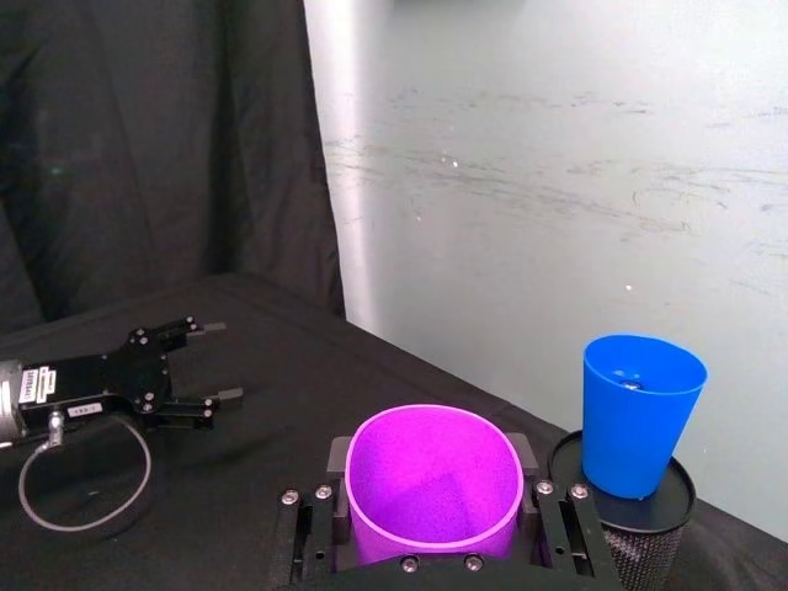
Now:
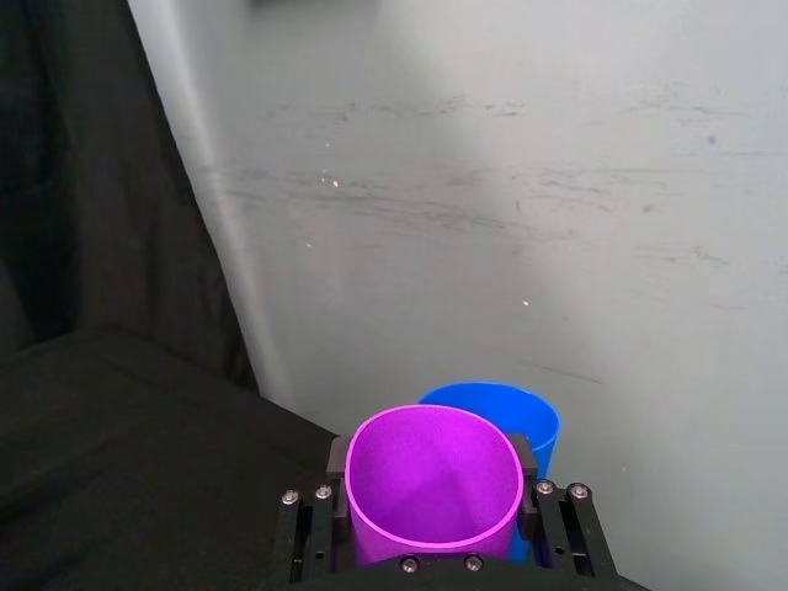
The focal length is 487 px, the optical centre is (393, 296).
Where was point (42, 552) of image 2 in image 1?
[238, 433]
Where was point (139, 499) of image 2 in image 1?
[304, 406]
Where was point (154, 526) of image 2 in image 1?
[320, 427]
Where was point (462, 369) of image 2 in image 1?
[555, 344]
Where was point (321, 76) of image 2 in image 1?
[456, 65]
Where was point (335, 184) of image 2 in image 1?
[455, 164]
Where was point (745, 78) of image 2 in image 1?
out of view
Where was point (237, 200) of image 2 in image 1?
[354, 172]
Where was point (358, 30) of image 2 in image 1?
[499, 25]
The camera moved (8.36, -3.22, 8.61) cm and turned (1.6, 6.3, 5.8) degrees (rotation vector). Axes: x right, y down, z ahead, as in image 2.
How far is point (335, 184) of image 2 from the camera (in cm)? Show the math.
Same point in image 1: (455, 164)
Lens distortion: small
With the camera's turn undone = (455, 164) rotated by (-1.6, -6.3, -5.8) degrees = (388, 176)
Parallax in x = 388 - 335 = 53 px
Pixels from centre = 388 - 393 = -5 px
Depth = (focal length · move right - pixels from centre · move ahead) / parallax = (487 · 8.36 - (-5) · 8.61) / 53 = (4071.32 - (-43.05)) / 53 = 4114.37 / 53 = 77.6 cm
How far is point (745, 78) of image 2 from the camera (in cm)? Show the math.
Same point in image 1: out of view, so can't triangulate
Depth by eye ≈ 42.2 cm
